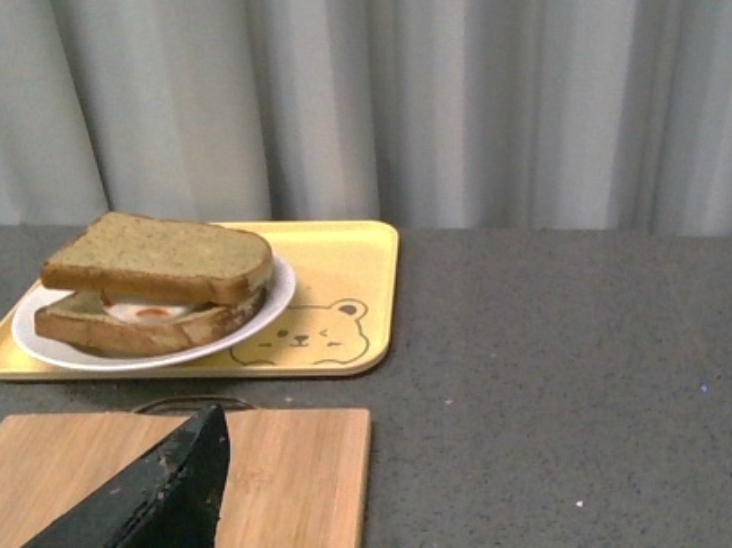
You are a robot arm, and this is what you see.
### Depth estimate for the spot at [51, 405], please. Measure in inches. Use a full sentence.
The spot at [51, 405] appears at a camera distance of 21.2 inches.

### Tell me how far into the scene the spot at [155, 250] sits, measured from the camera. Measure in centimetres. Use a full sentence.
Relative to the camera, the spot at [155, 250] sits at a depth of 54.5 centimetres.

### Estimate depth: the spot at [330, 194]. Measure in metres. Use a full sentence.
The depth of the spot at [330, 194] is 0.739 metres.

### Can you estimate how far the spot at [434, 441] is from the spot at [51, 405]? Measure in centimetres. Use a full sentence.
The spot at [434, 441] lies at a distance from the spot at [51, 405] of about 27.7 centimetres.

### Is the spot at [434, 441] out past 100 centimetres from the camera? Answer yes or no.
No

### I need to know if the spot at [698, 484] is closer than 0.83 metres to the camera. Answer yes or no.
Yes

